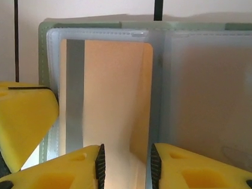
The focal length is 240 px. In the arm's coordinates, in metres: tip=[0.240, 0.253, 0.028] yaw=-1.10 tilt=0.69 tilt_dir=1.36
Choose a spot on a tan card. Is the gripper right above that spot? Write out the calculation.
Tan card: pixel (111, 90)
Where the gripper would land: (141, 147)
Gap right in the image ≈ -0.015 m
Gap up in the image ≈ 0.024 m
Image right, in the arm's axes = (cos(yaw), sin(yaw)) = (cos(-1.10), sin(-1.10)) = (0.454, -0.891)
Image up, in the arm's axes = (-sin(yaw), cos(yaw)) = (0.891, 0.454)
Move = gap right × image right + gap up × image up = -0.015 × (0.454, -0.891) + 0.024 × (0.891, 0.454) = (0.015, 0.024) m
New position = tip + move = (0.240, 0.253) + (0.015, 0.024) = (0.255, 0.277) m
Length of the move = √(0.015² + 0.024²) = 0.028 m
Lined up (within 0.02 m)? 0.028 ≥ 0.02, so no
